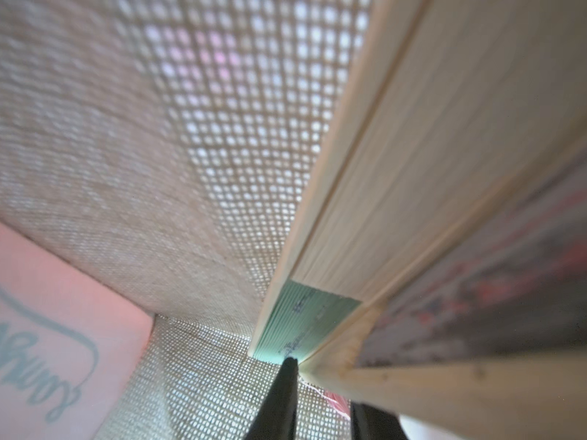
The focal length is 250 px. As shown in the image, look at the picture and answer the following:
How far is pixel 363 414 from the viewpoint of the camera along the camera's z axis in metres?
0.07

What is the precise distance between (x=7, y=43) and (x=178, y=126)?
3.3 centimetres

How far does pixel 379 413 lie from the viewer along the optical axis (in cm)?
6.3

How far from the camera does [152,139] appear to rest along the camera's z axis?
0.188ft

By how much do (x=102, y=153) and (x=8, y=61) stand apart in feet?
0.07

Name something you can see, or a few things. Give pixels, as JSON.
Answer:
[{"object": "green-papered fan", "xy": [306, 331]}]

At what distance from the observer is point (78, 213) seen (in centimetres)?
7.9

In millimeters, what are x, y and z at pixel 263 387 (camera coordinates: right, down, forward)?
(-31, 163, 255)

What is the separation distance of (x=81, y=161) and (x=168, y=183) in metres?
0.02

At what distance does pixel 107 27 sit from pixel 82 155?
3.0 cm

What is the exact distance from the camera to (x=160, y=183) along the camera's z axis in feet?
0.21

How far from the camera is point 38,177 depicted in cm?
7.0

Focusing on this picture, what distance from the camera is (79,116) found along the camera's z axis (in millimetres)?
56

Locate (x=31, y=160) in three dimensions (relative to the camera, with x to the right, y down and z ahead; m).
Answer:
(-0.069, -0.014, 0.066)

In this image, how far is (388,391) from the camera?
61mm
